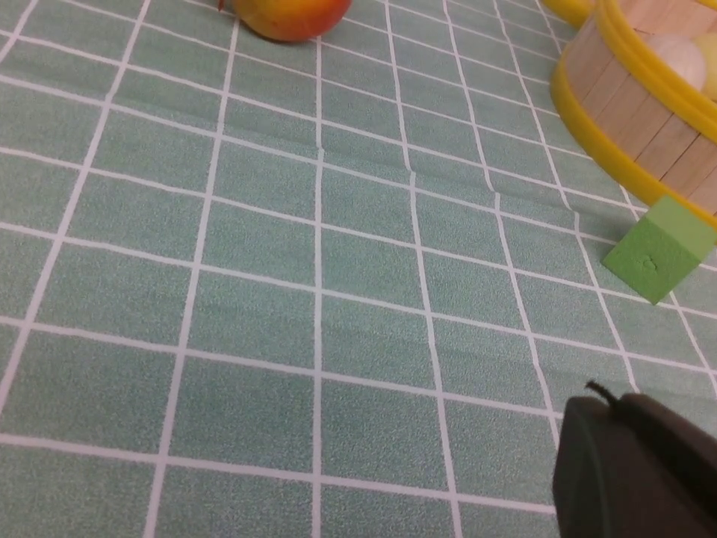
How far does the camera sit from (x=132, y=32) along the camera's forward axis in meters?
0.339

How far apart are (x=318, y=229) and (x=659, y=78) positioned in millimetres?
223

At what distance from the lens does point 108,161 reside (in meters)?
0.272

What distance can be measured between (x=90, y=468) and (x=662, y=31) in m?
0.521

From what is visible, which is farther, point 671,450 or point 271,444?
point 271,444

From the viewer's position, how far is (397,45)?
1.408 ft

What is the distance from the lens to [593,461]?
96 millimetres

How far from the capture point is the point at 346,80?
379 mm

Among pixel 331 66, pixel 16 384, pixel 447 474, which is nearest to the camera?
pixel 16 384

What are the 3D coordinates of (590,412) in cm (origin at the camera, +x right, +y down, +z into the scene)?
(3.7, 2.3, 10.7)

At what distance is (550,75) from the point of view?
18.84 inches

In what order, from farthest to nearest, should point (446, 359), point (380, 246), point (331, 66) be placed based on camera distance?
point (331, 66), point (380, 246), point (446, 359)

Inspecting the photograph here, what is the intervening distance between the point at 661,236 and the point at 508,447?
0.462 ft

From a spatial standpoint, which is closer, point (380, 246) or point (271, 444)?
point (271, 444)

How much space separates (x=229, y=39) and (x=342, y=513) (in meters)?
0.264

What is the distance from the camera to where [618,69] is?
399 mm

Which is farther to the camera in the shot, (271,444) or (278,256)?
(278,256)

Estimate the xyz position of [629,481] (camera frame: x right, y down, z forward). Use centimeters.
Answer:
(3.6, 2.8, 9.1)

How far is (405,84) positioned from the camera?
399mm

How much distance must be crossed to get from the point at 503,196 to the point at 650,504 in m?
0.274

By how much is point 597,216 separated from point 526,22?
0.751 ft

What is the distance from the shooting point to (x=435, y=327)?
0.897 feet

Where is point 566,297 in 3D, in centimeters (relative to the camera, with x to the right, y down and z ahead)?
(9.7, 1.3, 31.6)
